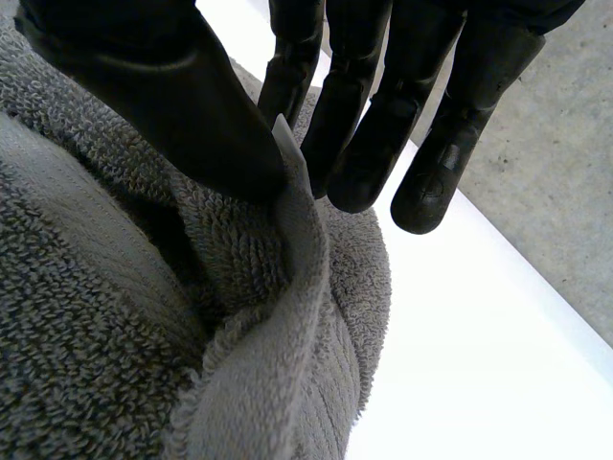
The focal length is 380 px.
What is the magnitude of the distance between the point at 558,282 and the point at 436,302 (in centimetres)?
34.4

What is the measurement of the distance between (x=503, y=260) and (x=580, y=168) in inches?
6.81

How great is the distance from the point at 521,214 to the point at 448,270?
0.872ft

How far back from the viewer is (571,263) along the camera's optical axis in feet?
1.763

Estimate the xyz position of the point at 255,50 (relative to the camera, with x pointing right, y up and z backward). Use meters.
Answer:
(-0.059, 0.218, -0.464)

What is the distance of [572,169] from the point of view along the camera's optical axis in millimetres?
518

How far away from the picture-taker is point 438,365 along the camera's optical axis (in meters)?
0.278

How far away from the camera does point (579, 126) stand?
505 millimetres

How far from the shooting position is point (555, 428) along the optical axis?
0.310m

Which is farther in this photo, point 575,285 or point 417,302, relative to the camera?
point 575,285

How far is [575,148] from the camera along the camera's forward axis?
511 mm

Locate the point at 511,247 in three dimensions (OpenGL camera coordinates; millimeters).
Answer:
(308, -31, -554)

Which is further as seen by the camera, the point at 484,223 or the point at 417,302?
the point at 484,223

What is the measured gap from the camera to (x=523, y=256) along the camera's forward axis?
569mm

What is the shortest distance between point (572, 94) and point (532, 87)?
5.0cm

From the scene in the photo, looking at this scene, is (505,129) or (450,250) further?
(505,129)

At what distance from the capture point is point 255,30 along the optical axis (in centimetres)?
51.2

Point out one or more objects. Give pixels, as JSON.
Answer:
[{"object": "towel", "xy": [125, 326]}]
